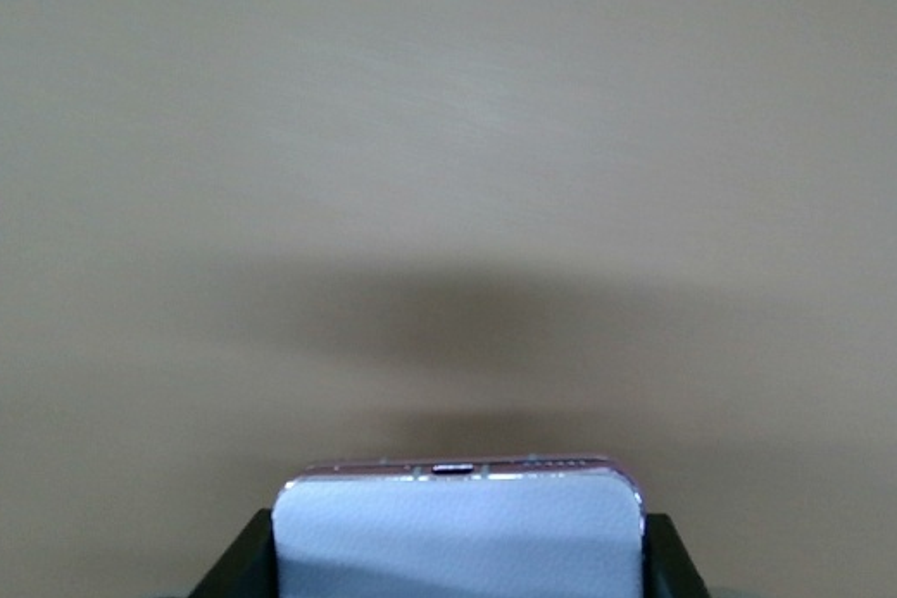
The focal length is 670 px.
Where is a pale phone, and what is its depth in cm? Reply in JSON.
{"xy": [483, 571], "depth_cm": 12.8}
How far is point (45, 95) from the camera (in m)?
0.21
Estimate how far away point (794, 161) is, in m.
0.23
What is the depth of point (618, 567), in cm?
12.7
